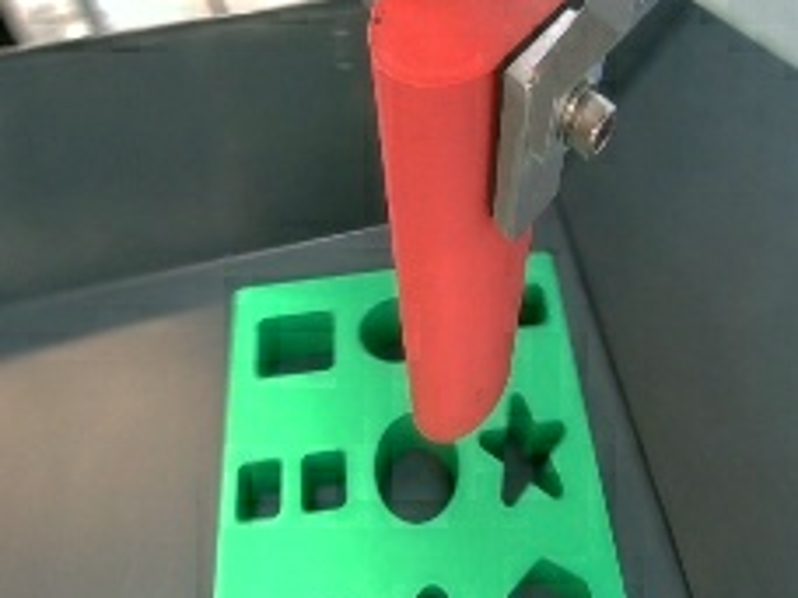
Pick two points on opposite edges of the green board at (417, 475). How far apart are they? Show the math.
True size ~ 22.7 cm
Edge pixels: (225, 475), (596, 475)
Apparent size = 596 - 225 = 371 px
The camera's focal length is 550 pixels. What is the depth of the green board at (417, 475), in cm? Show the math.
Distance from the camera = focal length * true size / apparent size = 550 * 22.7 / 371 = 33.7 cm
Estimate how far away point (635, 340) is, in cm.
41.2
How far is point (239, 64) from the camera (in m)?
0.385
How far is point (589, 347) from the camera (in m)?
0.431
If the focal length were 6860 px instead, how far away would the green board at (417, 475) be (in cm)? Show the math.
Distance from the camera = focal length * true size / apparent size = 6860 * 22.7 / 371 = 419.7 cm
